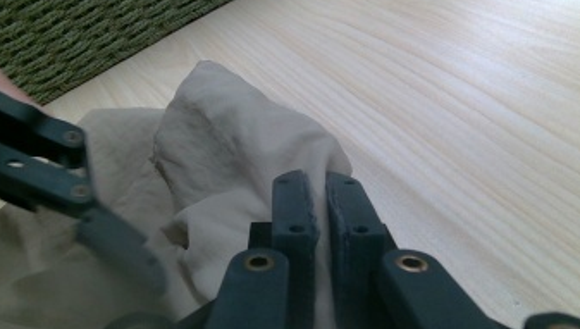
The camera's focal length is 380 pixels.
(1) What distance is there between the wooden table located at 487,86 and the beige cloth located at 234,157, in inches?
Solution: 6.4 inches.
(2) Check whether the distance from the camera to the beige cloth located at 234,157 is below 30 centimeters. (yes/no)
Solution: Yes.
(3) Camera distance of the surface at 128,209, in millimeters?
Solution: 196 millimeters.
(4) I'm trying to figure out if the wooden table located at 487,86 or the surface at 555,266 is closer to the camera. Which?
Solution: The surface at 555,266.
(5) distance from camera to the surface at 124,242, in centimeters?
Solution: 11.7 centimeters.
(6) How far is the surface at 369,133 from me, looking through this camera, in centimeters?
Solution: 21.8 centimeters.
